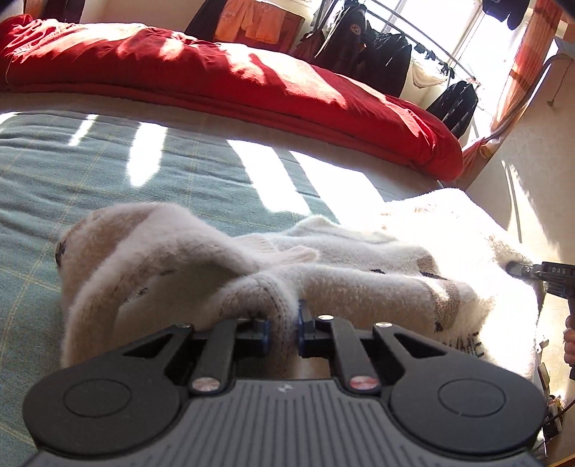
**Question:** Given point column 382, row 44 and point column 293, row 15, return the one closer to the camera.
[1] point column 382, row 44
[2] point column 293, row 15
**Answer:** [2]

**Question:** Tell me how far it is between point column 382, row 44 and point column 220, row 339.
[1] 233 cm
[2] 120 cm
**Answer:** [1]

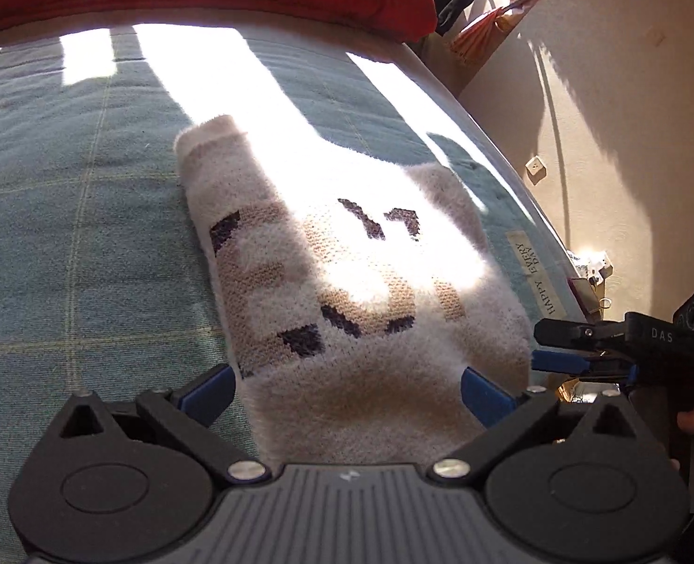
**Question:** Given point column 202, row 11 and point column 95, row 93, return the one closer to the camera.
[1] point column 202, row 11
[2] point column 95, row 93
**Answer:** [2]

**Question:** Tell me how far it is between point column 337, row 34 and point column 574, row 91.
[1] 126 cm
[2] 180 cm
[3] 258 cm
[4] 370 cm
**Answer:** [1]

